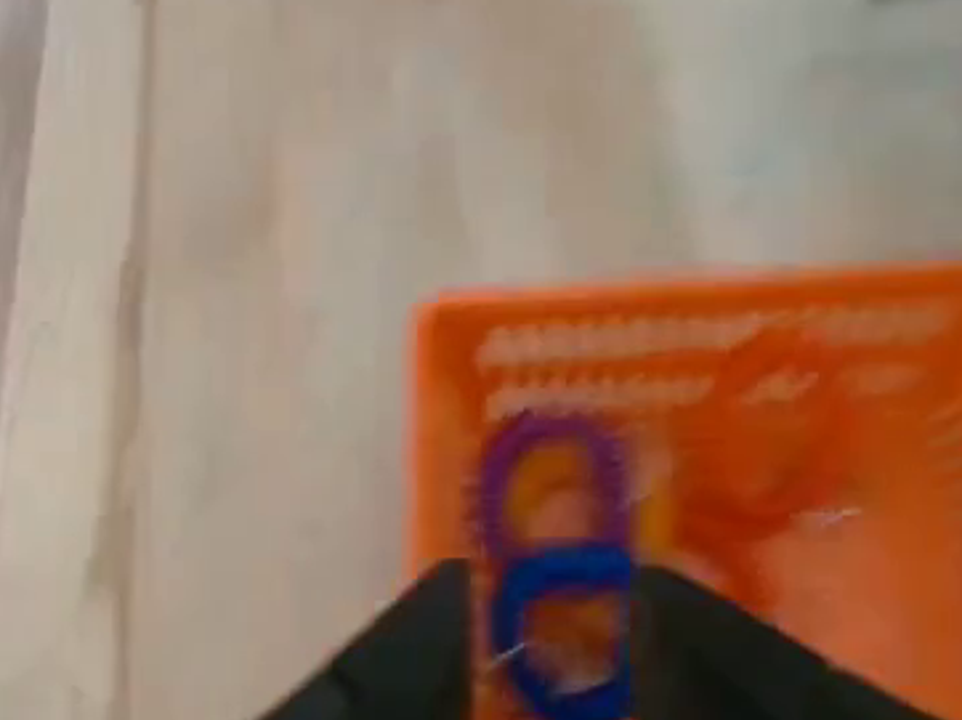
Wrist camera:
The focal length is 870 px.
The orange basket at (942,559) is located 0.174 metres from the end effector's fingertips.
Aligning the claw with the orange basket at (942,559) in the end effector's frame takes 0.120 metres to the right and 0.056 metres down.
